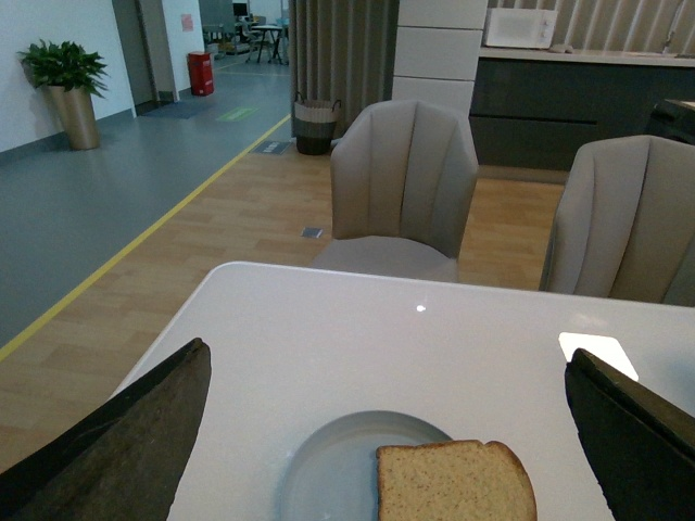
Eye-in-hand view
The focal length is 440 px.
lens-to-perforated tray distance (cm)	Not in this picture
bread (x, y)	x=454, y=482
lens-to-surface at x=305, y=432 distance (cm)	49
